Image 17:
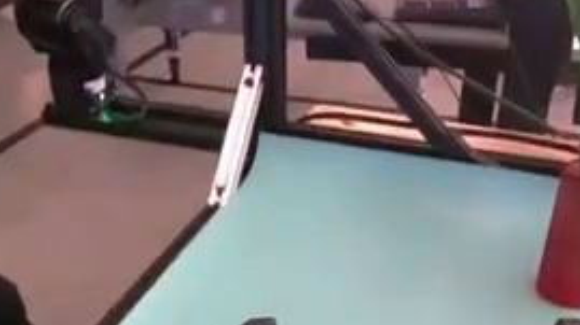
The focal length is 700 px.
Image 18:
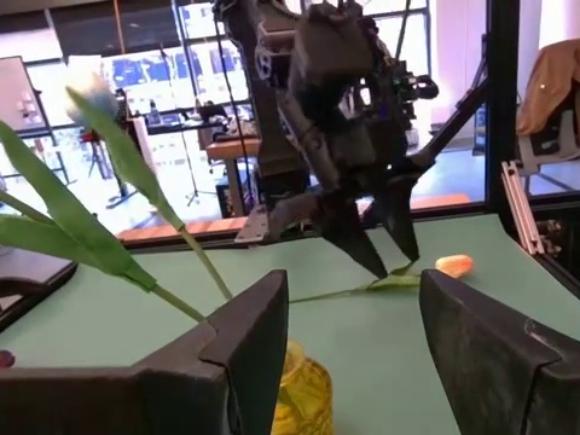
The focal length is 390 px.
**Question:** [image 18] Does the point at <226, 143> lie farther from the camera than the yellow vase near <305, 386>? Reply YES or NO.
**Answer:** YES

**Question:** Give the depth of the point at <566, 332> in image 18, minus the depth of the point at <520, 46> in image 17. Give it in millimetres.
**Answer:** -631 millimetres

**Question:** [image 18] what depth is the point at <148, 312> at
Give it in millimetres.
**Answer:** 535 millimetres

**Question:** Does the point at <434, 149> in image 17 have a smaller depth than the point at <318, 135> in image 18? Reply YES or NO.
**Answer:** NO

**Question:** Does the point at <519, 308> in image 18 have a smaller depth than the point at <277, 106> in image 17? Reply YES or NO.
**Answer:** YES

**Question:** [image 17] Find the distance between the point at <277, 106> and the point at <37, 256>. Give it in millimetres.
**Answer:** 1583 millimetres

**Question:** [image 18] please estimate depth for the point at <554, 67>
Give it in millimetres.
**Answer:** 1924 millimetres

